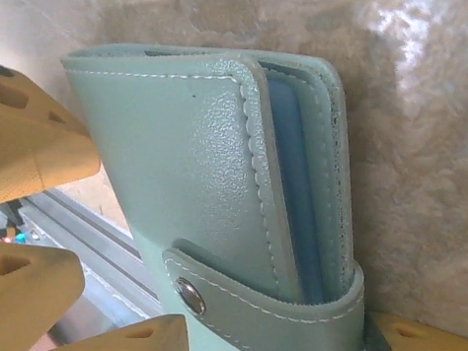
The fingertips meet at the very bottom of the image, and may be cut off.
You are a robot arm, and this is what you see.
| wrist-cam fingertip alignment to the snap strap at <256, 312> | left: 0 centimetres, then up: 2 centimetres |
